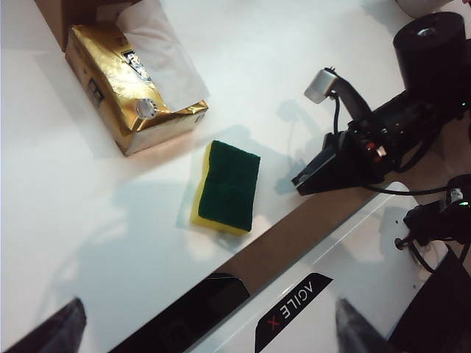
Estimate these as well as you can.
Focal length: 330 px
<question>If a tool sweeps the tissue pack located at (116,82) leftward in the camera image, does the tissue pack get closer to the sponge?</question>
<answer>no</answer>
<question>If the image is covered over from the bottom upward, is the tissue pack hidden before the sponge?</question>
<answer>no</answer>
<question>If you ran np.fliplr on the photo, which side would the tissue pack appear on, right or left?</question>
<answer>right</answer>
